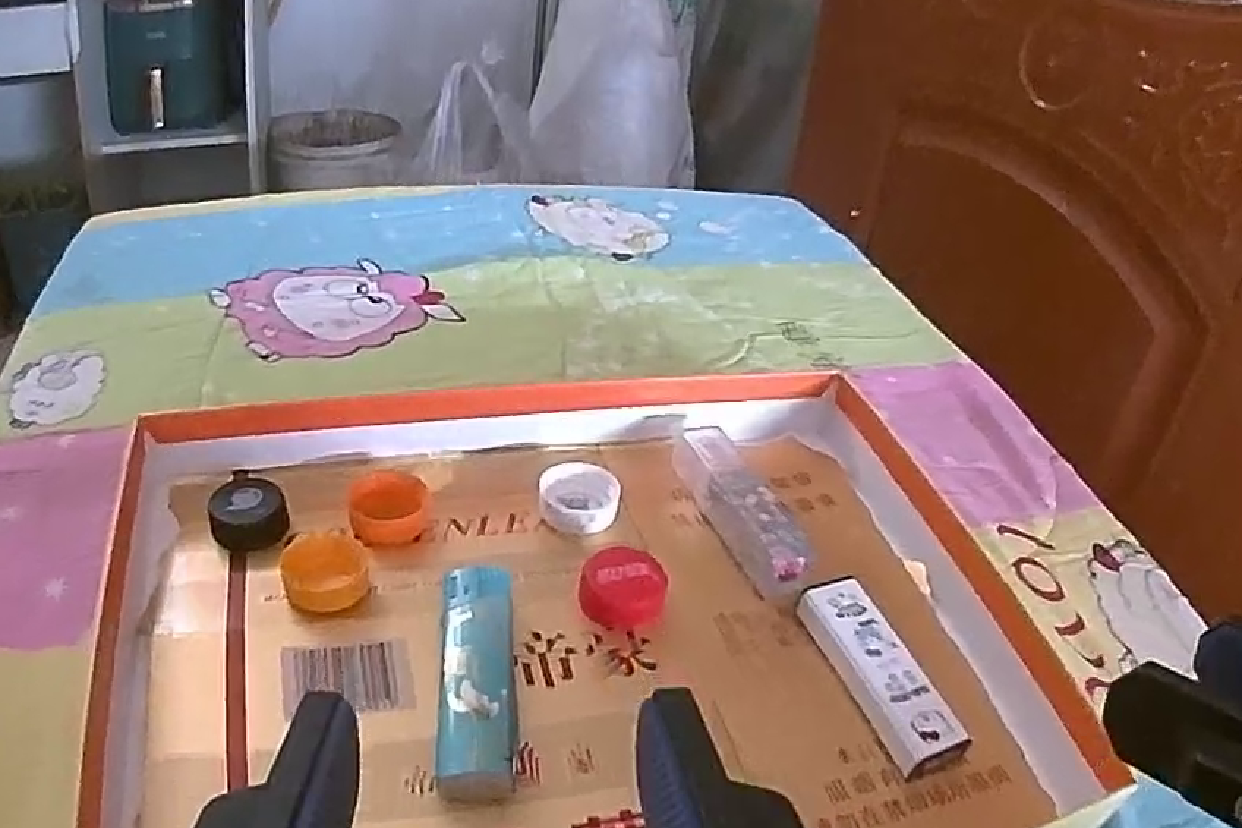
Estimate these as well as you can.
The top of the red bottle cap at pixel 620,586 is 1.6 centimetres above the table.
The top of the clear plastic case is 2.4 centimetres above the table.
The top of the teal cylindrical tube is 1.7 centimetres above the table.
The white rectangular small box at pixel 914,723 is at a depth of 25.7 centimetres.
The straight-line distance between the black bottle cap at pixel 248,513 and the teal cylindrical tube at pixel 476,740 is 12.7 centimetres.
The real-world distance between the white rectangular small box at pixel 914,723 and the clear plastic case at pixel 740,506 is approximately 10.4 centimetres.
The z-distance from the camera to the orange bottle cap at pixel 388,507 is 33.6 centimetres.
